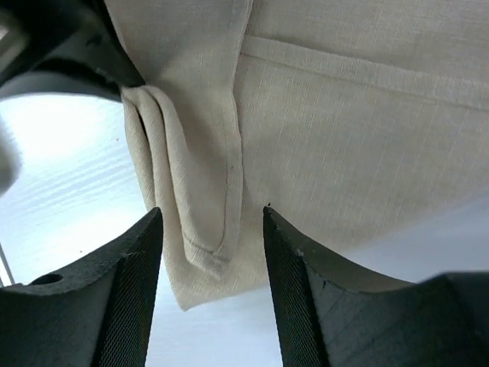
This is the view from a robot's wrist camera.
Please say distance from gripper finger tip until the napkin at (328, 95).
Approx. 8.7 centimetres.
